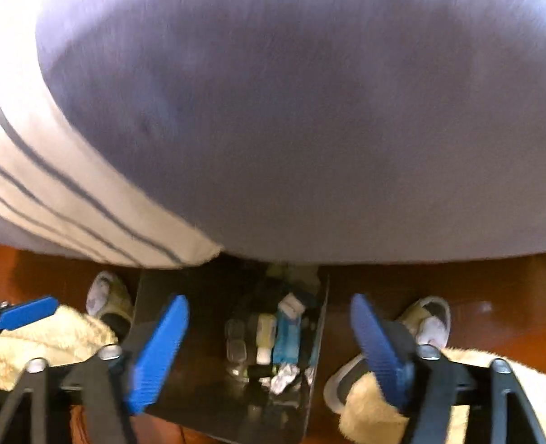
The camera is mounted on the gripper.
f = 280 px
How far from the camera would you say the spot at pixel column 459, row 215 is? Use m. No need to be exact. Answer: 0.13 meters
Now find how far the spot at pixel column 207, row 4 is from the spot at pixel column 459, row 215. Use m. No need to be exact. Answer: 0.15 meters
Pick the nearer of the spot at pixel column 345, row 57 and the spot at pixel column 244, row 251. Answer: The spot at pixel column 345, row 57
Checking: how far is the spot at pixel column 302, row 324 from my camera right now? Use m. No need to be exact. Answer: 0.41 meters
Depth reading at the spot at pixel column 134, row 196? Use m. No need to be exact. Answer: 0.14 meters
At what distance from the camera does the spot at pixel column 207, row 4 appear? Use m. No need to be exact. Answer: 0.05 meters
